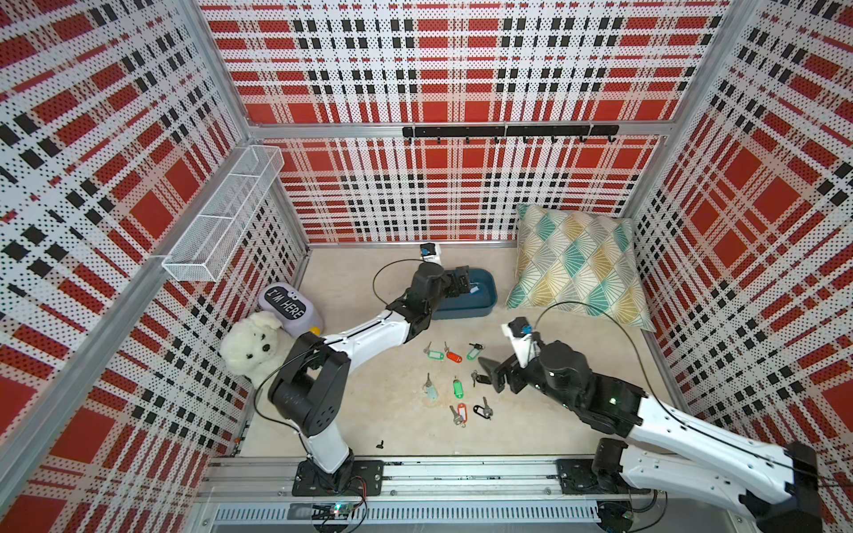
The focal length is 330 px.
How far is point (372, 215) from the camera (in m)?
1.200
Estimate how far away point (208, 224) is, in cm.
73.1
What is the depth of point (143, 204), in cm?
60.2
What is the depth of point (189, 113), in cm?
72.5
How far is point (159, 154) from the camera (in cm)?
64.9
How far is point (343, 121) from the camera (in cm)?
91.4
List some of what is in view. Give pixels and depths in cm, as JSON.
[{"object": "key with flat green tag", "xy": [436, 355], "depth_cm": 94.9}, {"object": "patterned green yellow pillow", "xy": [557, 264], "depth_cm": 96.8}, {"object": "white wire mesh shelf", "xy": [205, 250], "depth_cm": 70.1}]
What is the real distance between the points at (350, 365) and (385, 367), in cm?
46.2
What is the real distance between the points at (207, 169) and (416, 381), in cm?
74.7
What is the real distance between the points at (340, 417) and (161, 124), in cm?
76.5
